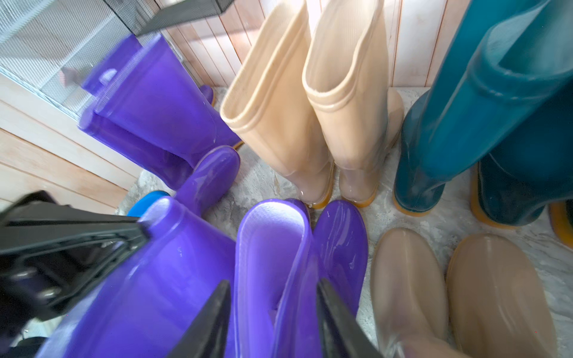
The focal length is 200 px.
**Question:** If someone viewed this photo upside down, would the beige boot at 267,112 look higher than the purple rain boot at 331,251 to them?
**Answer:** No.

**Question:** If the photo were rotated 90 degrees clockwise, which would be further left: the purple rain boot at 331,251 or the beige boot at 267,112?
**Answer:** The purple rain boot.

